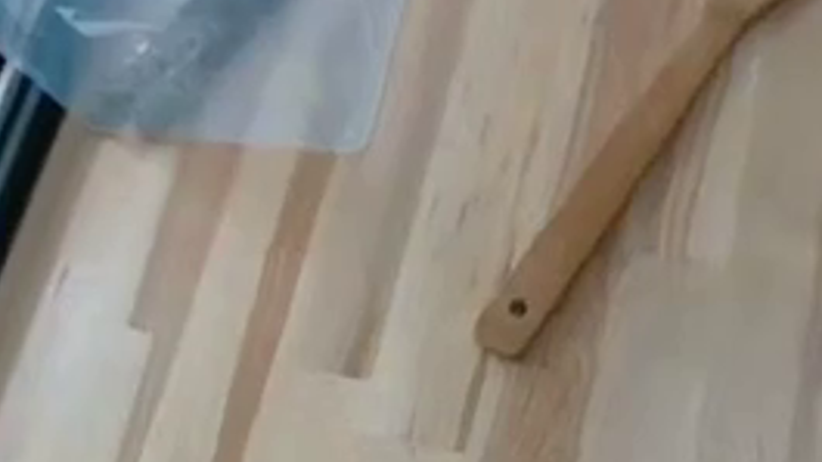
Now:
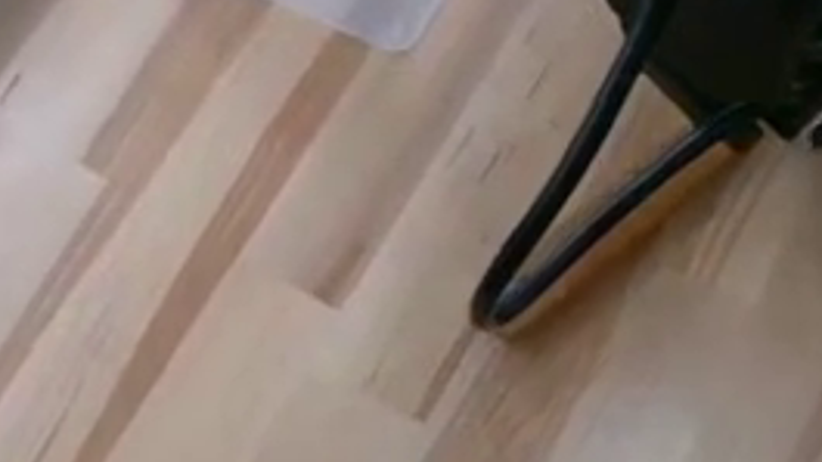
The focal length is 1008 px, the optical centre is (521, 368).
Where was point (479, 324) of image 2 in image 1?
[487, 355]
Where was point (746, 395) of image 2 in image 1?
[739, 342]
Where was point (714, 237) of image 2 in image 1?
[672, 214]
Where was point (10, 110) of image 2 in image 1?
[63, 303]
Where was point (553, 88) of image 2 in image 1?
[496, 135]
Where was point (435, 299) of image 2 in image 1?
[445, 346]
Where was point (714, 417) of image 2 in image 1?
[717, 370]
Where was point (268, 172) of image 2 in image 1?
[278, 285]
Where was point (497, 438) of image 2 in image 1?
[531, 447]
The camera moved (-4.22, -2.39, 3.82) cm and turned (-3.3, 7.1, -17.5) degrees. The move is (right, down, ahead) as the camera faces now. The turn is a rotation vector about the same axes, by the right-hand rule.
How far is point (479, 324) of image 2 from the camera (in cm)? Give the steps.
In image 1: (487, 355)
Lens distortion: small
Without the rotation = (487, 355) rotated by (3.3, -7.1, 17.5) degrees = (377, 268)
Parallax in x = 377 - 479 = -102 px
Pixels from centre = 377 - 521 = -144 px
Depth = (focal length · move right - pixels from centre · move ahead) / parallax = (1008 · (-4.22) - (-144) · 3.82) / (-102) = (-4253.76 - (-550.08)) / (-102) = -3703.68 / (-102) = 36.3 cm
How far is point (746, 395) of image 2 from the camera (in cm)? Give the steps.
In image 1: (739, 342)
Lens distortion: small
Without the rotation = (739, 342) rotated by (3.3, -7.1, 17.5) degrees = (620, 333)
Parallax in x = 620 - 746 = -126 px
Pixels from centre = 620 - 521 = 99 px
Depth = (focal length · move right - pixels from centre · move ahead) / parallax = (1008 · (-4.22) - 99 · 3.82) / (-126) = (-4253.76 - 378.18) / (-126) = -4631.94 / (-126) = 36.8 cm
